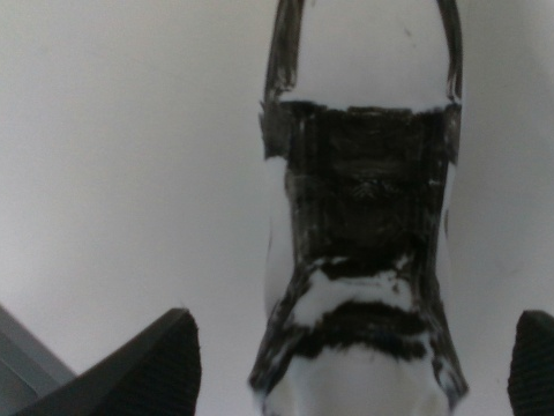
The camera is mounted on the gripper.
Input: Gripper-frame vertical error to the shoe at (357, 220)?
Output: Seen from the wrist camera, the shoe at (357, 220) sits off the gripper axis vertically, at 3.2 cm up.
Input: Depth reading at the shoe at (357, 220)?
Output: The camera is separated from the shoe at (357, 220) by 10.7 cm.
